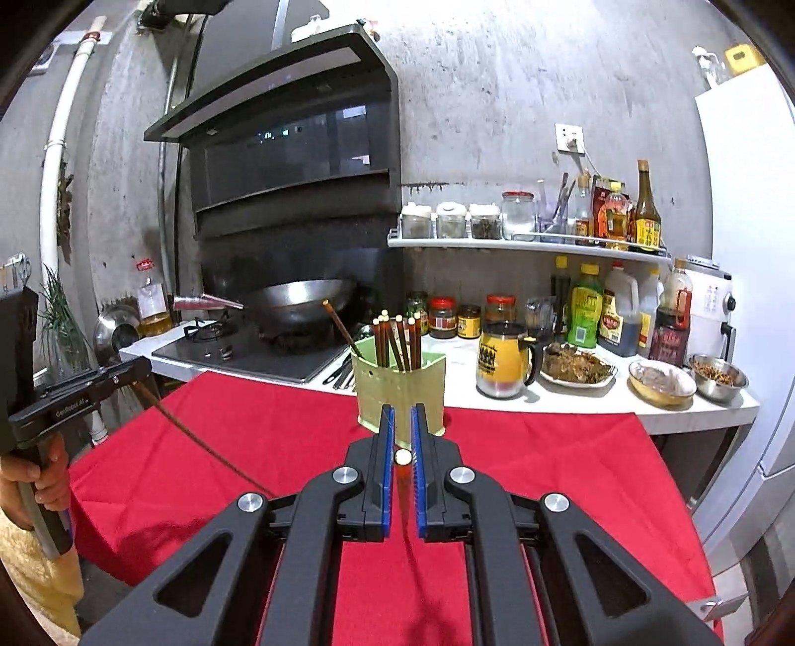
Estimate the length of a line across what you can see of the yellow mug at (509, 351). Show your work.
True size ≈ 14.3 cm
Opposite edges: (505, 398), (513, 323)
Size in the image = √((513 − 505)² + (398 − 323)²) = 75 px
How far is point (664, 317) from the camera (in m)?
0.566
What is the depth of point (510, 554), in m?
0.049
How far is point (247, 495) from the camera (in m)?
0.065
